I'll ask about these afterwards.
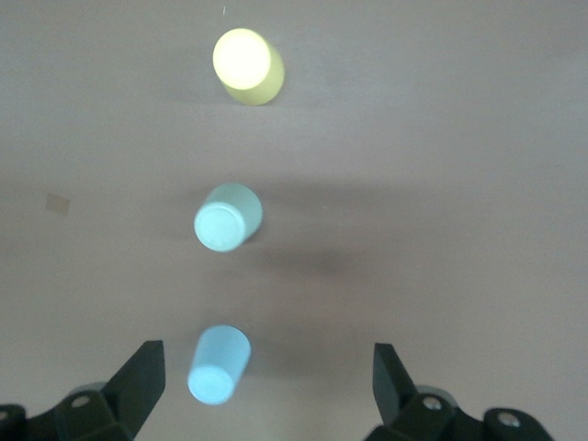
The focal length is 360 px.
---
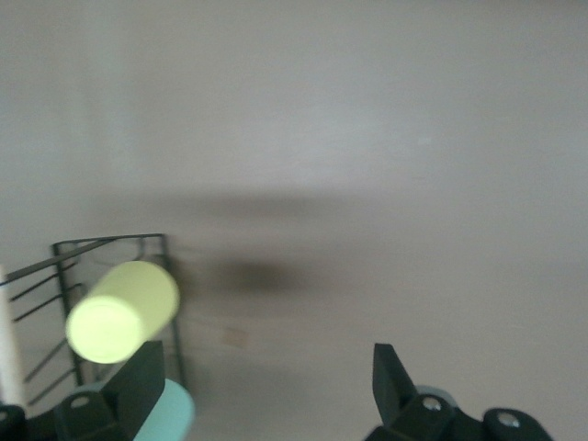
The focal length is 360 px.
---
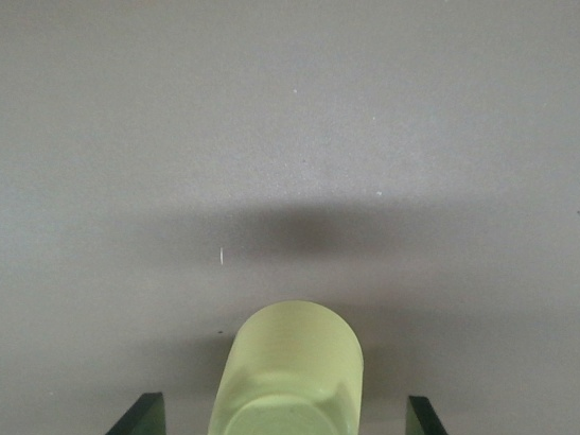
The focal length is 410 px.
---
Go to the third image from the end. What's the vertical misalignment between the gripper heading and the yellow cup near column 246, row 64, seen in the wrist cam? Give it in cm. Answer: Up by 19.0 centimeters.
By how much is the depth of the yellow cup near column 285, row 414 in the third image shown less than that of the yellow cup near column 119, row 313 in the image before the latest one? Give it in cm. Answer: 13.5 centimeters.
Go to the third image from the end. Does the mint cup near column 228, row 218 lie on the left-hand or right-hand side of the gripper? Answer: Left.
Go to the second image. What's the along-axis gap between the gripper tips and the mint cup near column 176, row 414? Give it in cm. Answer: 16.2 centimeters.
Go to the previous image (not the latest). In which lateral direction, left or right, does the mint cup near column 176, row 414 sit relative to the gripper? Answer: Left.
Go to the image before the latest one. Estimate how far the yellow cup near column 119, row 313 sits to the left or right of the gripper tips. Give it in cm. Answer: Left by 12.9 centimeters.
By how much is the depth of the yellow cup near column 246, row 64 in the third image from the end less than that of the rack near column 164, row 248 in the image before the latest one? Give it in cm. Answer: 7.8 centimeters.
